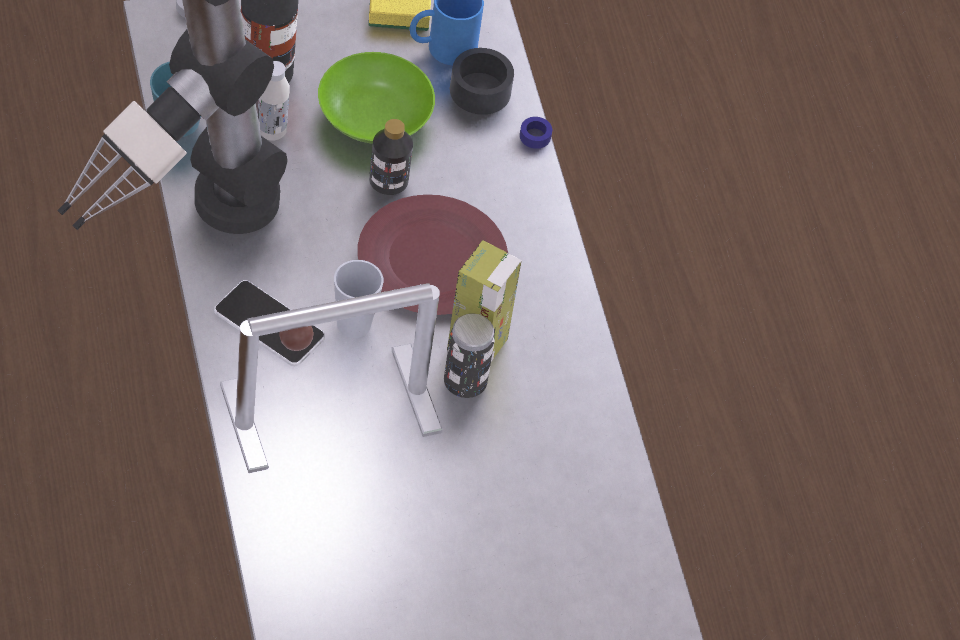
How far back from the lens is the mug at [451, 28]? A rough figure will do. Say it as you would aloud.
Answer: four hundred seventy-seven centimetres
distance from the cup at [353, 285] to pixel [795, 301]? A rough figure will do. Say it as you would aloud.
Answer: one hundred fifty centimetres
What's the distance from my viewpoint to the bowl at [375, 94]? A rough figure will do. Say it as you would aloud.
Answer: four hundred seventy-eight centimetres
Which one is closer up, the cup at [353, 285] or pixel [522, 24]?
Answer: the cup at [353, 285]
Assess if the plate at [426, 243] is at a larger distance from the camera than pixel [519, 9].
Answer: no
